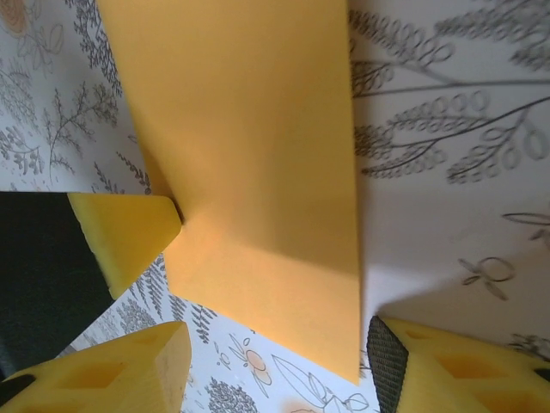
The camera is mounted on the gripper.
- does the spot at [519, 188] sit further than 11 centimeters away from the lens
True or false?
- false
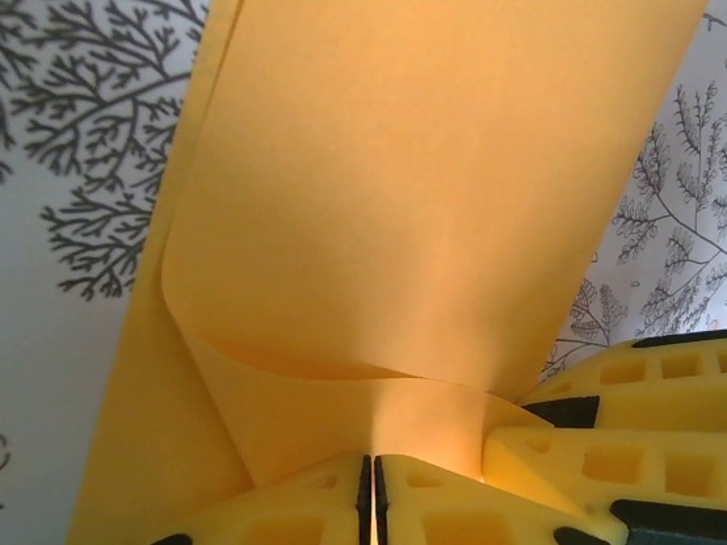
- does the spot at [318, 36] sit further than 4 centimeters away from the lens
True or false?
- true
